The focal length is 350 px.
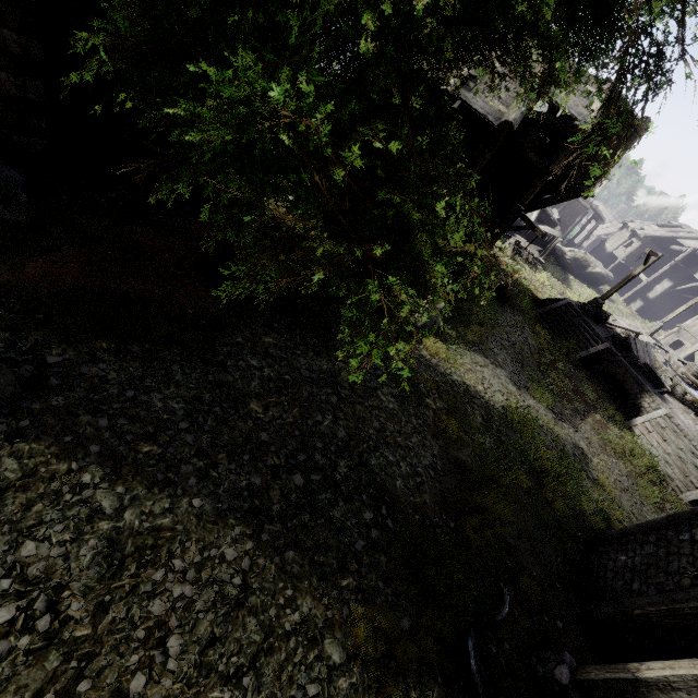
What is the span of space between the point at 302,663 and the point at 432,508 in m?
4.03

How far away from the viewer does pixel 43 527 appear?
14.5ft

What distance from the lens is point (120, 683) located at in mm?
3832

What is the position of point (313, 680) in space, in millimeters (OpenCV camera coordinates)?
(-474, 4424, 4664)

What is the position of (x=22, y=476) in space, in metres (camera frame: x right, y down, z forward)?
(-4.37, 1.70, 4.67)

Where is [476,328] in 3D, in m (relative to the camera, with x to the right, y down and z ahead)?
(6.00, -0.95, 16.48)

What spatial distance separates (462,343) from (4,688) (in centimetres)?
1458

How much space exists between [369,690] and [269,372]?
5790mm

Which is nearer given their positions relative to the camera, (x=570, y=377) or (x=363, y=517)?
(x=363, y=517)

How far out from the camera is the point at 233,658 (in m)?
4.42

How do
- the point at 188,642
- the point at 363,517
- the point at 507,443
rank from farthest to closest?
1. the point at 507,443
2. the point at 363,517
3. the point at 188,642

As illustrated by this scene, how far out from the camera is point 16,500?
4.48 meters

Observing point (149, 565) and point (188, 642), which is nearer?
point (188, 642)

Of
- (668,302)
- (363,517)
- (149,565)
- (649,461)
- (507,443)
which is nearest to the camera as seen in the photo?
(149,565)

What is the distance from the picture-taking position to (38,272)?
23.2ft

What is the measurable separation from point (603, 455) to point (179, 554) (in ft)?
53.8

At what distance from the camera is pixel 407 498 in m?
7.65

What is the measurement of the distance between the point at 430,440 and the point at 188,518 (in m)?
6.23

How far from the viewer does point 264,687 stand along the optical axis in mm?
4383

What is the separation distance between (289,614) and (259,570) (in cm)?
73

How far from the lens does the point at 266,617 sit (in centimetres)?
490

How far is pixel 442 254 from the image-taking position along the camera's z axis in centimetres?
260

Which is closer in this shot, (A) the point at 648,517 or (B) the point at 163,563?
(B) the point at 163,563
